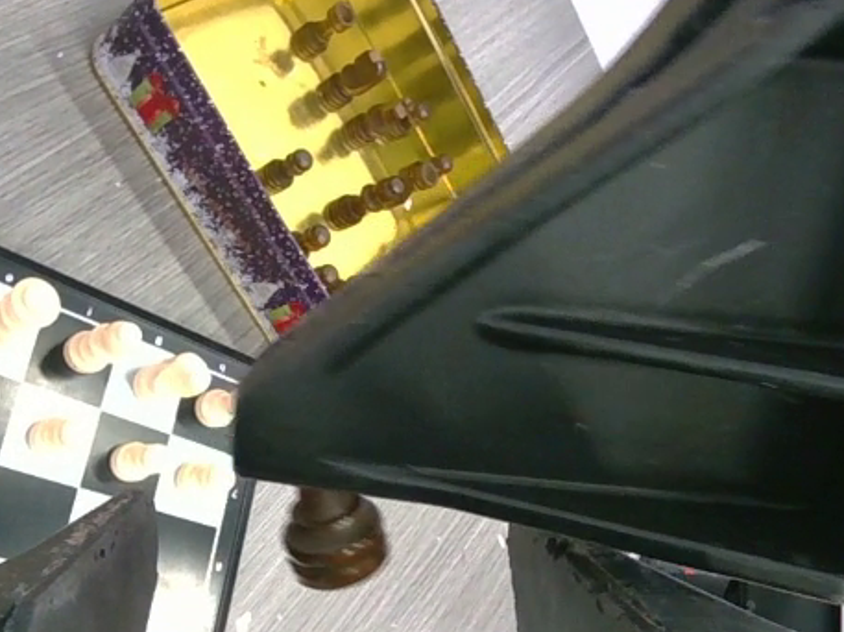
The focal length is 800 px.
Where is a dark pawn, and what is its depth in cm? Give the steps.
Location: (335, 542)
Opposite edges: (285, 538), (385, 538)
Size in pixels = 385 - 285 = 100 px
Real size: about 1.4 cm
Distance = focal length * real size / size in pixels = 800 * 1.4 / 100 = 11.2 cm
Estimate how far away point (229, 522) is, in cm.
34.4
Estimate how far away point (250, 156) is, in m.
0.39
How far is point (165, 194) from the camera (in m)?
0.36
